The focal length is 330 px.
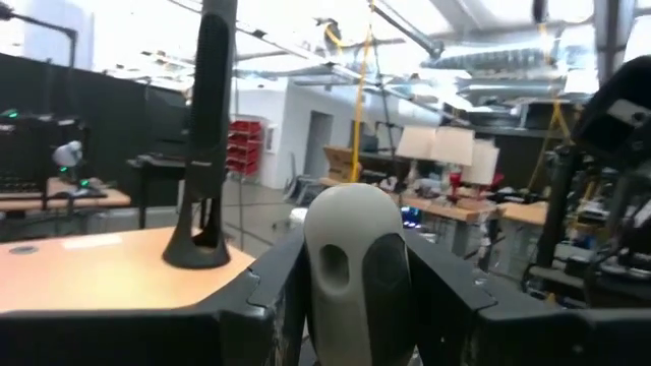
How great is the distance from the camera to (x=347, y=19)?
399.6cm

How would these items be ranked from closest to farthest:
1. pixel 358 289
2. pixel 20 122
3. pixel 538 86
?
pixel 358 289 < pixel 20 122 < pixel 538 86

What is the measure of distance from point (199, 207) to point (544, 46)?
3.99 metres

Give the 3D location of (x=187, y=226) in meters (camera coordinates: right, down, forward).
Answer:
(-0.519, 0.146, 1.215)

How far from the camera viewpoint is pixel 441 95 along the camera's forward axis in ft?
15.75

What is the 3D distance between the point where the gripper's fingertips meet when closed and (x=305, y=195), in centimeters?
458.4

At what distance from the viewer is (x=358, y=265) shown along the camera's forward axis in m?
0.08

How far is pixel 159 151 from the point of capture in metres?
2.67

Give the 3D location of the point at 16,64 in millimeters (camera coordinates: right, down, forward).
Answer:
(-2266, -892, 2377)

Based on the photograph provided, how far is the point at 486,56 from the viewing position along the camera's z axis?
3.99 metres

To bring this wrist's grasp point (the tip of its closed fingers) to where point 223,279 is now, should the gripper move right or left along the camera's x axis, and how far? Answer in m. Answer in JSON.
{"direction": "left", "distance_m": 0.383}

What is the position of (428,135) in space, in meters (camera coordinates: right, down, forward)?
(0.647, -0.329, 2.111)

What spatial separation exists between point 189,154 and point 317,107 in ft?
14.58

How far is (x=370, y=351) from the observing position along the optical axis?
8.2 centimetres

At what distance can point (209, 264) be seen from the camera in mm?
1229

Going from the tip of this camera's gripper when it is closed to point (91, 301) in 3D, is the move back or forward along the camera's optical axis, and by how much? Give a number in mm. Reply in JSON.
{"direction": "forward", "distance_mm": 797}

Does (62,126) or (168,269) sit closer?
(168,269)

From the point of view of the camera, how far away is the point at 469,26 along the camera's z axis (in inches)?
152.61

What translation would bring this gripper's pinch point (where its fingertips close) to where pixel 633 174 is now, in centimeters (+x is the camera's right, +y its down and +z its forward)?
(16.2, -2.6, 7.4)

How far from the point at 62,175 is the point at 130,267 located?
56.51 inches

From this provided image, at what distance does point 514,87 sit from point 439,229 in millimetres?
3005

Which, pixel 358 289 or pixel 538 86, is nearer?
pixel 358 289

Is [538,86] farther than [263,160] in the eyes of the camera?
No

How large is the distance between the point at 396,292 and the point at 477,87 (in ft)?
16.75

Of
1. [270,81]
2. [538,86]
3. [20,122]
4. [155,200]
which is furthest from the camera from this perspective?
[270,81]

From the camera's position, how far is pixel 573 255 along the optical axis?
1028mm

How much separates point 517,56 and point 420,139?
8.648 feet
